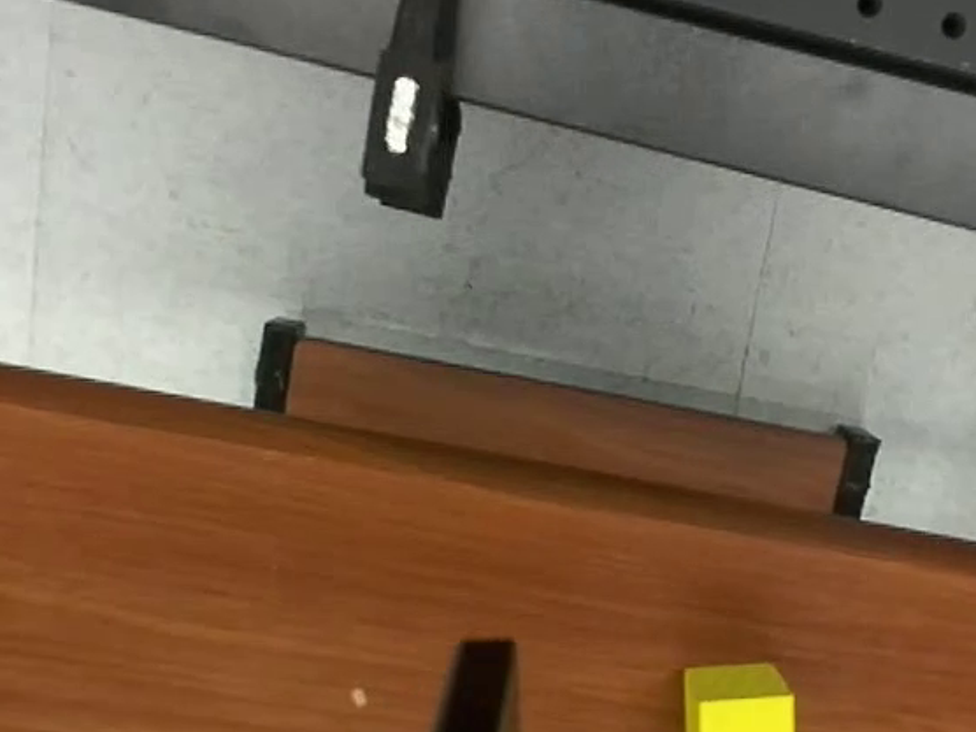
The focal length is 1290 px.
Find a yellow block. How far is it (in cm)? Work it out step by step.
Location: (739, 708)
Endpoints: (687, 731), (794, 726)
Apparent size = sqrt((794 - 687)^2 + (731 - 726)^2) = 107 px
True size: about 3.4 cm
Depth = focal length * true size / apparent size = 1290 * 3.4 / 107 = 41.0 cm
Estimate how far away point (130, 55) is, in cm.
105.4
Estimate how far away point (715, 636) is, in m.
0.416
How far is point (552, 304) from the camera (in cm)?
115.4
